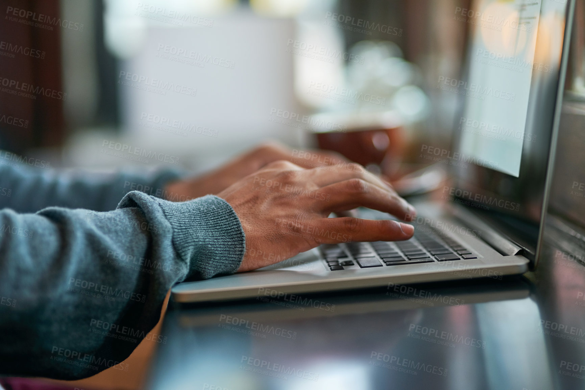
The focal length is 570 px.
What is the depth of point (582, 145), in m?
0.441
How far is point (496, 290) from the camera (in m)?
0.372
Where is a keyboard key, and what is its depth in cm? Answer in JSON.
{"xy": [411, 262], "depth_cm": 38.5}
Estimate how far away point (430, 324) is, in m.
0.335
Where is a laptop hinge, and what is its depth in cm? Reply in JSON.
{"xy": [485, 231], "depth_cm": 44.1}
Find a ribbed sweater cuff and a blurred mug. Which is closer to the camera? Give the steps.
Ribbed sweater cuff: pixel (206, 235), depth ≈ 37.4 cm
Blurred mug: pixel (368, 148), depth ≈ 62.6 cm
Comparison: 37.4 < 62.6
Closer to the camera: ribbed sweater cuff
